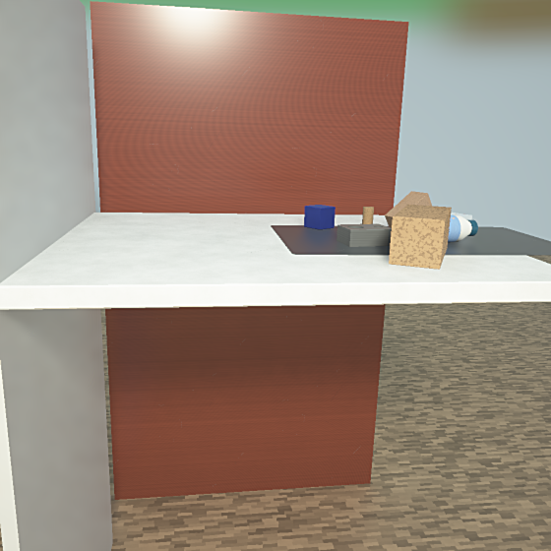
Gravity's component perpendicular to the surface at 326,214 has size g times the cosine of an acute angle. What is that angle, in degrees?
90°.

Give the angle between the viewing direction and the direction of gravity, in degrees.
76°.

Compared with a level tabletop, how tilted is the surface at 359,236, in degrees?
90°.

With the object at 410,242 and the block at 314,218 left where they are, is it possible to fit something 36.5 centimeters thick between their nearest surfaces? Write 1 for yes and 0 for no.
0

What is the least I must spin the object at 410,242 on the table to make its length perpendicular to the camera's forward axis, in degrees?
70°.

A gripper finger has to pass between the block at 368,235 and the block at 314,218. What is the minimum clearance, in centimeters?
11.5 centimeters.

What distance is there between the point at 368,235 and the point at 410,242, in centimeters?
15.0 centimeters.

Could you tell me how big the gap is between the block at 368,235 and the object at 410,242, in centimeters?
1.7 centimeters.

